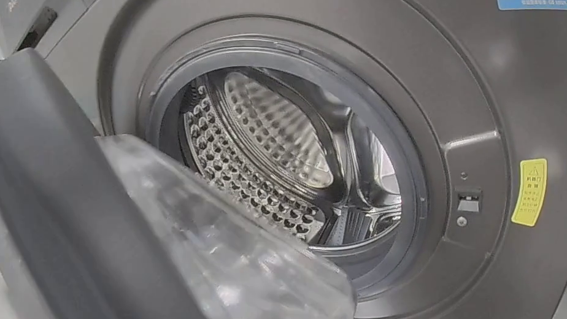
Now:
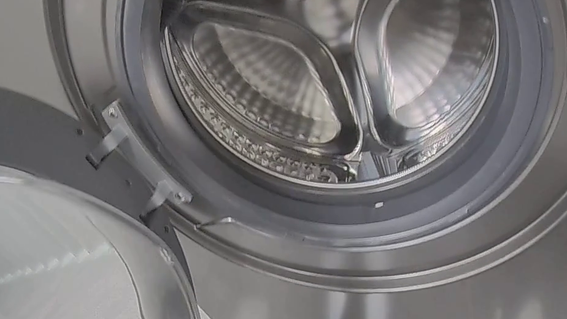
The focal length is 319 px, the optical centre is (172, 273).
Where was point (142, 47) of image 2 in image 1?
[160, 139]
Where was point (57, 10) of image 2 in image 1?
[107, 95]
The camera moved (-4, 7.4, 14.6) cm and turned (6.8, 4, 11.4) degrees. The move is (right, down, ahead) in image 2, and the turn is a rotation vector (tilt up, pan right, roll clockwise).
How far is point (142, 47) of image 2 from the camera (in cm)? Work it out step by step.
In image 1: (160, 139)
Lens distortion: too large to triangulate
Estimated depth ≈ 21.8 cm
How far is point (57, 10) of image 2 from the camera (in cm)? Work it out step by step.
In image 1: (107, 95)
Lens distortion: too large to triangulate
Estimated depth ≈ 21.2 cm
